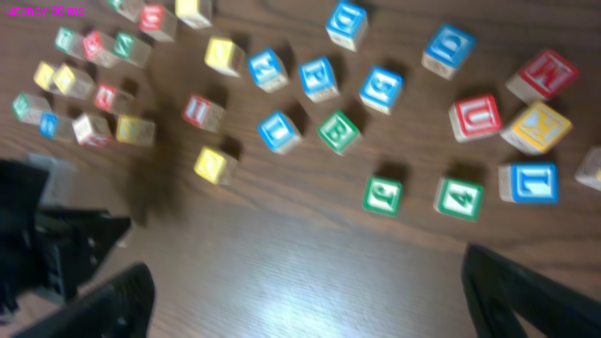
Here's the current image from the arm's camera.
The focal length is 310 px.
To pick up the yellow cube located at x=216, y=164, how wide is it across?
40 mm
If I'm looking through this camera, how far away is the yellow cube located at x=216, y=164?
328 mm
